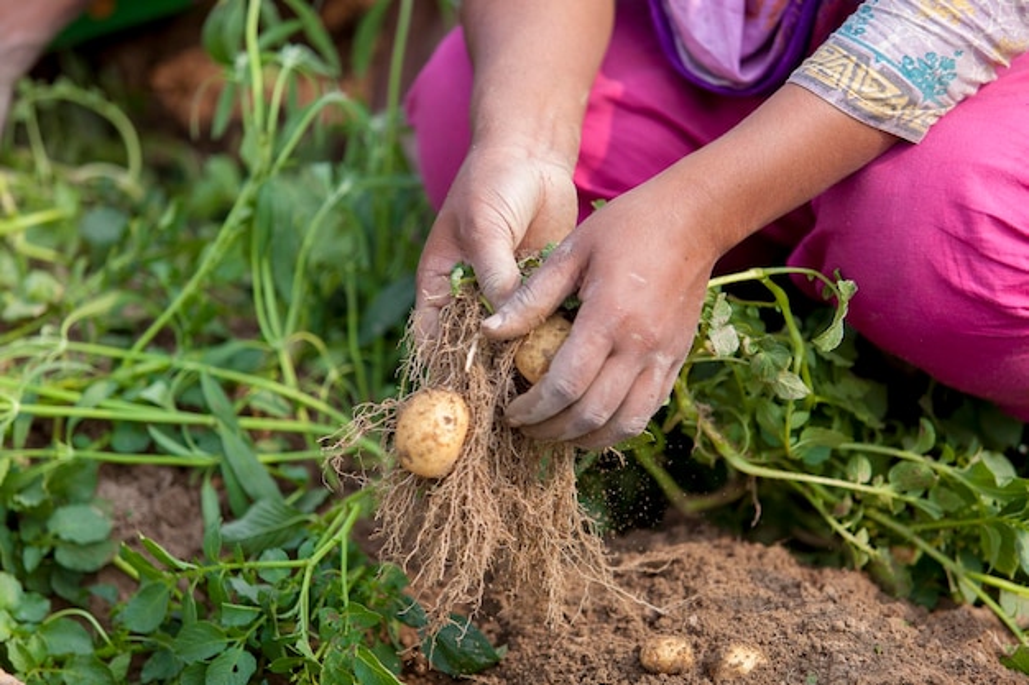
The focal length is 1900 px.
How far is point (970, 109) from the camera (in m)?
1.196
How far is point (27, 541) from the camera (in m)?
1.315
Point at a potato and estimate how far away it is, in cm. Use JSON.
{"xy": [431, 432], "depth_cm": 111.9}
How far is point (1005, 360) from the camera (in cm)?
123.4
